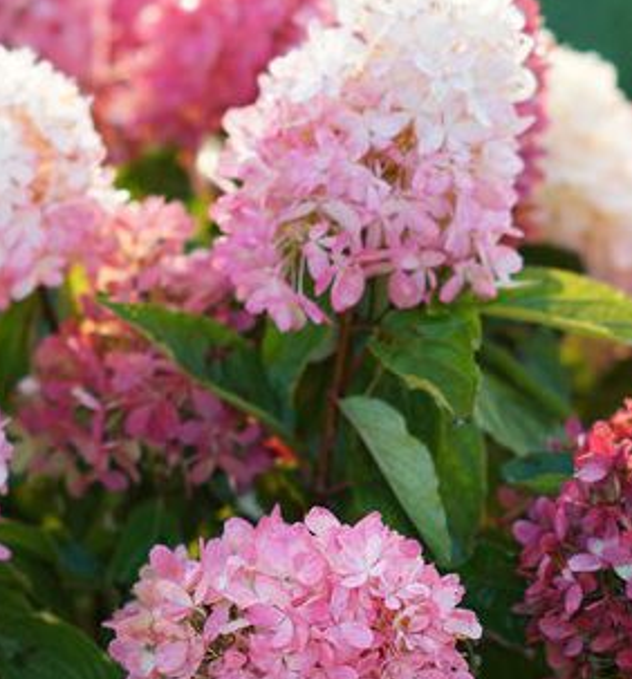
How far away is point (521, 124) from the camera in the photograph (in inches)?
33.4

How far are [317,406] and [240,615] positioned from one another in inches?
8.5

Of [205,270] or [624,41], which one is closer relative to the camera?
[205,270]

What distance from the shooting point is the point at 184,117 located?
1.16 meters

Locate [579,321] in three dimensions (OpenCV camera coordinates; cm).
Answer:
(12, -1, 91)

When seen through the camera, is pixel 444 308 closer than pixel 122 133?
Yes

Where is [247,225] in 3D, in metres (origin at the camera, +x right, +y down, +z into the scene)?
(-0.03, -0.05, 0.85)

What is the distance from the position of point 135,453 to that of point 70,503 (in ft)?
0.28

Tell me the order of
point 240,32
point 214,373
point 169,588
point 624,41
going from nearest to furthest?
point 169,588, point 214,373, point 240,32, point 624,41

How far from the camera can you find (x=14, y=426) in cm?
98

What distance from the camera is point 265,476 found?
99 centimetres

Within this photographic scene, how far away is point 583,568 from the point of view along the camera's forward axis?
2.63 feet

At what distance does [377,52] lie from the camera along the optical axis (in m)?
0.84

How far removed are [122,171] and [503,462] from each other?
34cm

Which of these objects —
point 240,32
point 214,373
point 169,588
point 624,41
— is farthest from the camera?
point 624,41

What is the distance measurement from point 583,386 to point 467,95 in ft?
1.06

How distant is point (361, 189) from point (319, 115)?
0.04 m

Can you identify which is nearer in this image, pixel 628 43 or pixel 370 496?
pixel 370 496

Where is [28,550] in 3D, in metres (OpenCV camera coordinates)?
(-0.14, 0.10, 0.97)

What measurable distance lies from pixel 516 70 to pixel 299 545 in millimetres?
230

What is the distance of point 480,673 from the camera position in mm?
920

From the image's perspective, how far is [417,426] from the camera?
904mm

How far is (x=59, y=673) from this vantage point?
0.88 m
